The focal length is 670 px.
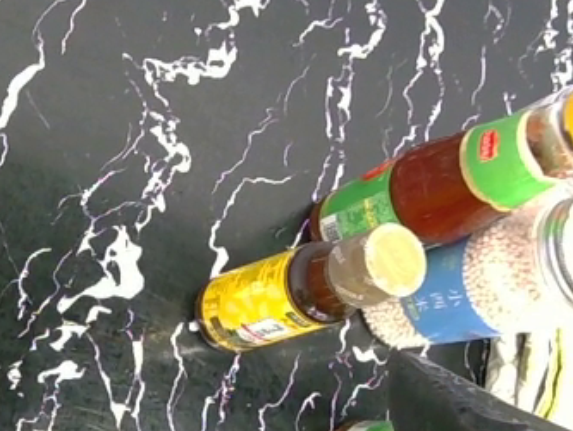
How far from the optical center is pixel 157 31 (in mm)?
408

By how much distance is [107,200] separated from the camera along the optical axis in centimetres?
36.3

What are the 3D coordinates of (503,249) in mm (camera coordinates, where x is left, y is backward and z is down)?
(-105, -342, 17)

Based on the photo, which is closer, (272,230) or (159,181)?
(159,181)

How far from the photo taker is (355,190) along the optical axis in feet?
1.259

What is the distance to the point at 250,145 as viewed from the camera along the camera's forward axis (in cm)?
41.9

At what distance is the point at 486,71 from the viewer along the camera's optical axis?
0.542 m

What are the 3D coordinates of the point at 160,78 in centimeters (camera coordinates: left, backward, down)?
(7.5, -40.1, -8.1)

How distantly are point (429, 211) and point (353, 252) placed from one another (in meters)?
0.096

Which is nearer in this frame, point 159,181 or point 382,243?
point 382,243

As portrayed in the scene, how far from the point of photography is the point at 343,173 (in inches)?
17.66

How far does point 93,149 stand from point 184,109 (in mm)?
64

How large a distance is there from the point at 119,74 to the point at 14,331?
0.523 feet

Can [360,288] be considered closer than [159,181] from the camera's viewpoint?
Yes

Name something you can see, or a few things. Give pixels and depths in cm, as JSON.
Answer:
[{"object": "yellow-labelled bottle", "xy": [305, 292], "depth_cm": 28.2}, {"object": "red-sauce bottle", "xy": [460, 180], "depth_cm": 32.2}]

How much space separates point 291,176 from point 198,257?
3.34 inches

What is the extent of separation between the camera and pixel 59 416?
319 mm

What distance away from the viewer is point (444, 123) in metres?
0.506
